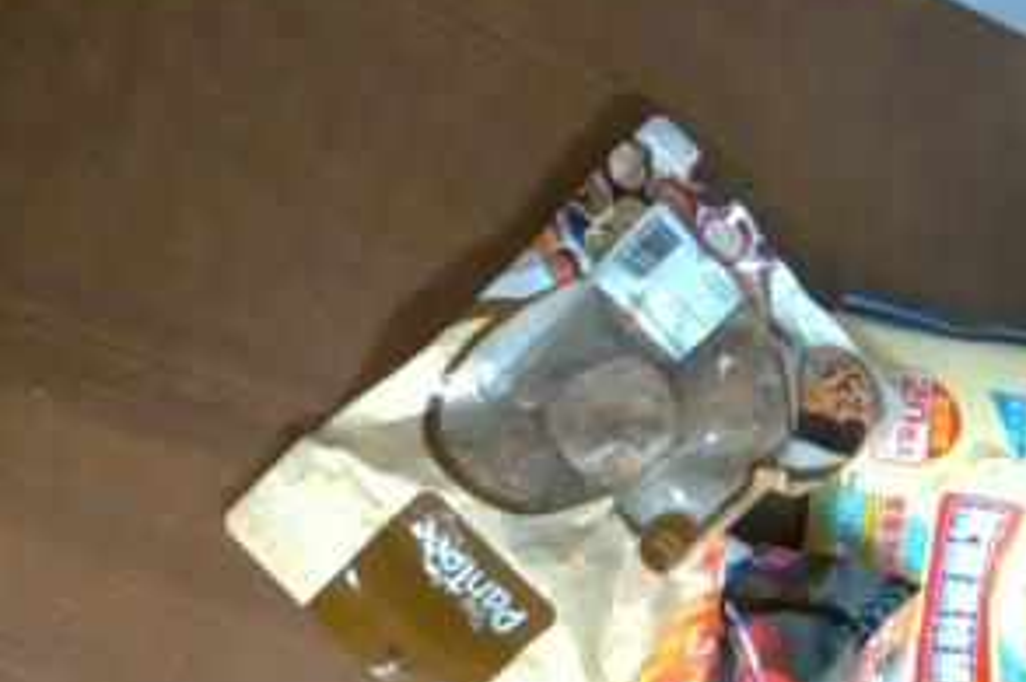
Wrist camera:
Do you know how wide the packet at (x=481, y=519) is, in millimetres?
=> 136 mm.
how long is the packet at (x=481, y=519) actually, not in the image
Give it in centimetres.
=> 22.2 cm.
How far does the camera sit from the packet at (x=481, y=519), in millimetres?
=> 418 mm.
